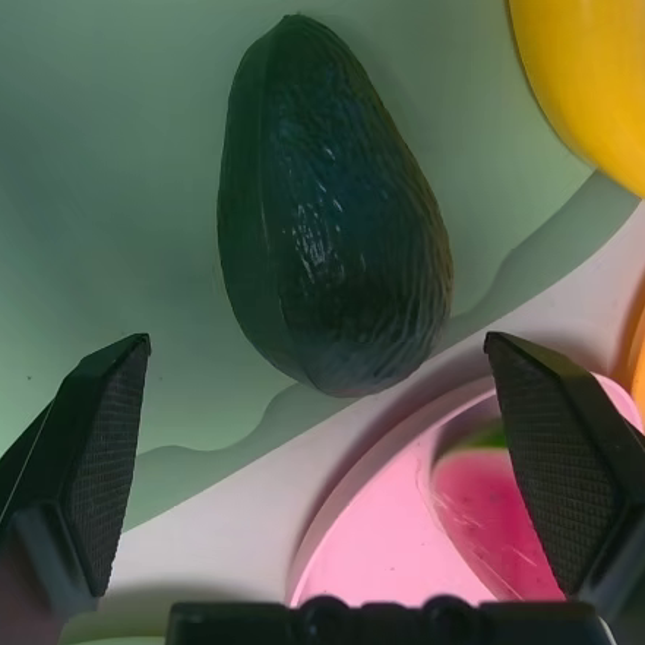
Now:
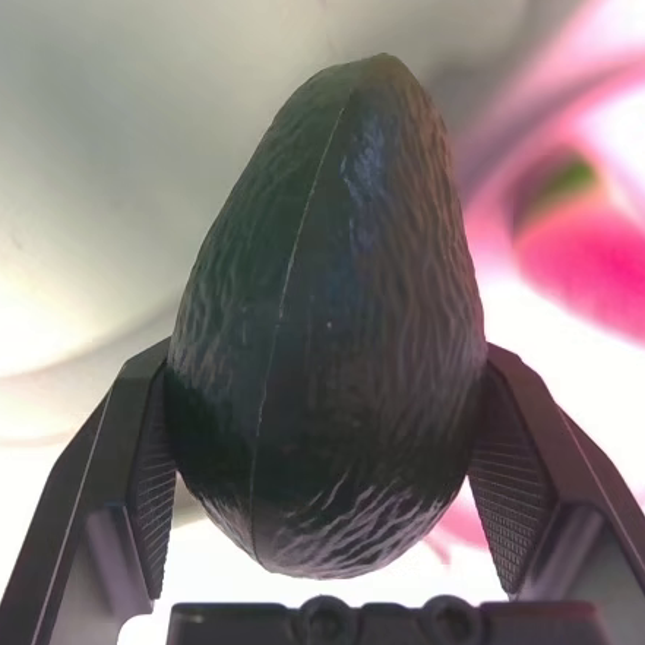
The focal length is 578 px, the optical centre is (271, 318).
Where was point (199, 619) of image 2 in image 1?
on the gripper
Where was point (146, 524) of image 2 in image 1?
on the gripper
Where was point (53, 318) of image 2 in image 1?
hidden
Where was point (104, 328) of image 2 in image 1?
hidden
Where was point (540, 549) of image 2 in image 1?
on the gripper
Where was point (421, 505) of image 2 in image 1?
on the gripper
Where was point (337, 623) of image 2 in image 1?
on the gripper
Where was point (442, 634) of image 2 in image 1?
on the gripper
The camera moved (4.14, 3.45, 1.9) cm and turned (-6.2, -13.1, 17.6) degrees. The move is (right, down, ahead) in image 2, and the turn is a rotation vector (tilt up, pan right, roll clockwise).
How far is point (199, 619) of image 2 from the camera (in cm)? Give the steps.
In image 1: it moves with the camera, so can't triangulate
Depth by eye: about 6.8 cm
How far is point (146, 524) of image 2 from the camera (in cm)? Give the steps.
In image 1: it moves with the camera, so can't triangulate
Depth by eye: about 9.6 cm
